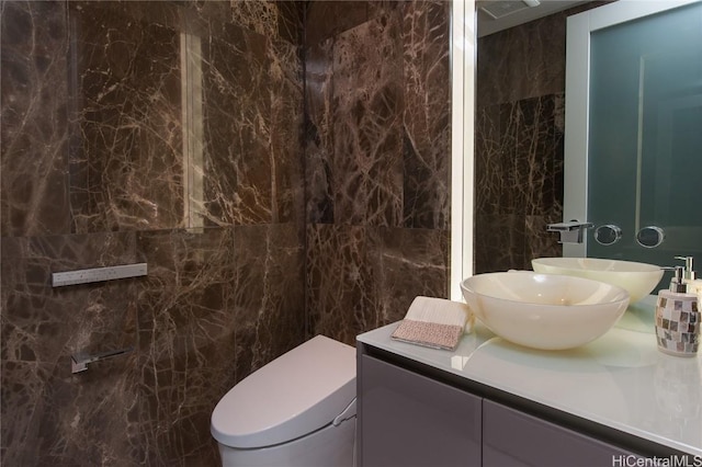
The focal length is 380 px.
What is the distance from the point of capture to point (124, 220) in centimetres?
135

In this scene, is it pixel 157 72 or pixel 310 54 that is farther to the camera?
pixel 310 54

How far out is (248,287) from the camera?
67.1 inches

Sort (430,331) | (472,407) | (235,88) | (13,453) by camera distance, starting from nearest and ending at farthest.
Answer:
(472,407)
(430,331)
(13,453)
(235,88)

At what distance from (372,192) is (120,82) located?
0.99 meters

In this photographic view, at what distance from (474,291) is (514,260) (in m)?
0.44

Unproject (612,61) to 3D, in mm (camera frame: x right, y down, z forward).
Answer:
(753, -494, 1107)

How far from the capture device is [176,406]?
150 centimetres

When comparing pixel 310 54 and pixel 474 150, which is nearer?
pixel 474 150

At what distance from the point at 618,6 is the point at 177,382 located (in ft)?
6.36

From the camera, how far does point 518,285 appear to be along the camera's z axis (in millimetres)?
1057

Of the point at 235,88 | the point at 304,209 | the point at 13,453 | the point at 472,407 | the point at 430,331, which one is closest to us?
the point at 472,407

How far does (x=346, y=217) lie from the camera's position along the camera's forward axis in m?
1.73

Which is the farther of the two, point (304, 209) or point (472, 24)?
point (304, 209)

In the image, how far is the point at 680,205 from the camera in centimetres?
99

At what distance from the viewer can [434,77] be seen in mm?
1375

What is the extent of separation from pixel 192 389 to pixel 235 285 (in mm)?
440

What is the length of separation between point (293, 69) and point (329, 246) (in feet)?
2.86

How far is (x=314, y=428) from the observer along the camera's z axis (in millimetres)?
1212

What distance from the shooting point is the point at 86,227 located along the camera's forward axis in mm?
1279

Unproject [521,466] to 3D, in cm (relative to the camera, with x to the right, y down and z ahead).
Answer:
(30, 41, 68)

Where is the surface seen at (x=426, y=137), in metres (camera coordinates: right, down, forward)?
(0.28, -0.35, 1.41)

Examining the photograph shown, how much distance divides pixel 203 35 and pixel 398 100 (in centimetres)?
81
